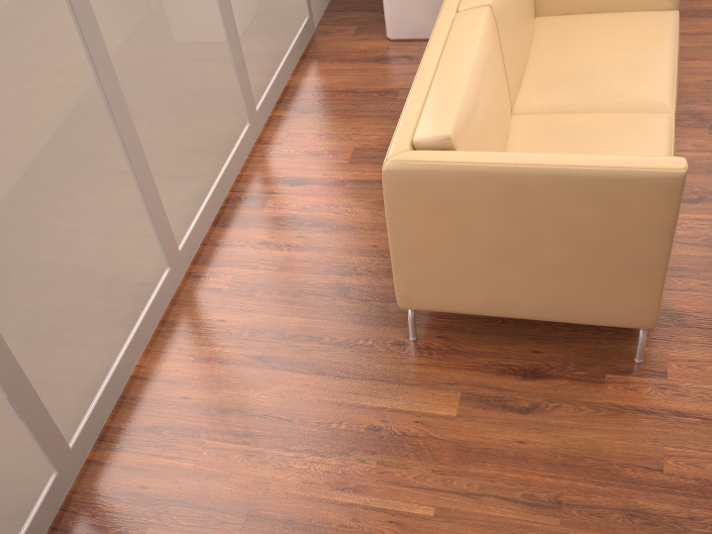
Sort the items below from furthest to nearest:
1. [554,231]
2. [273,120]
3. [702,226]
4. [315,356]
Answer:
[273,120], [702,226], [315,356], [554,231]

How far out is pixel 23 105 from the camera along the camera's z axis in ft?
8.50

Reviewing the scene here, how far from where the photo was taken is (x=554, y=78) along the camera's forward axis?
3.65 metres

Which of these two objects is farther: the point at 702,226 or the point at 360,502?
the point at 702,226

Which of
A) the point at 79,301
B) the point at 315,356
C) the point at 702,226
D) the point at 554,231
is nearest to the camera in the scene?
the point at 554,231

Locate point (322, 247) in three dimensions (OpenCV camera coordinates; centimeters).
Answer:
(-14, -8, 371)

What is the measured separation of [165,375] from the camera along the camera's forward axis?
3270 millimetres

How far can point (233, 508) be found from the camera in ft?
9.15

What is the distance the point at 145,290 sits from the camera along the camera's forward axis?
336 centimetres

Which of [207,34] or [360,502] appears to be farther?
[207,34]

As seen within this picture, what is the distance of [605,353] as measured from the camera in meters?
3.09

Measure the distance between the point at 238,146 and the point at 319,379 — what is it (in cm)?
144

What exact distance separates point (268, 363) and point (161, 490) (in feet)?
2.10

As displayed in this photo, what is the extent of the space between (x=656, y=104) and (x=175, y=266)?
195 cm

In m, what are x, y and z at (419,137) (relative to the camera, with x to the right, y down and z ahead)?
(0.19, -0.39, 2.76)

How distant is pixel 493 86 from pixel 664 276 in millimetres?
870

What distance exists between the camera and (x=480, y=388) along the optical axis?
3.04 metres

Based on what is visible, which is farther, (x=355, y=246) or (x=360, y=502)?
(x=355, y=246)

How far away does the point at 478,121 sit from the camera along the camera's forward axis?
292 cm

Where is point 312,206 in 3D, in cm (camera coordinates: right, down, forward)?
(-20, -26, 392)

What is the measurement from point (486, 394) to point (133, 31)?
5.88 feet

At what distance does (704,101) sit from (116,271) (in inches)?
106

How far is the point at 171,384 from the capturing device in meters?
3.23
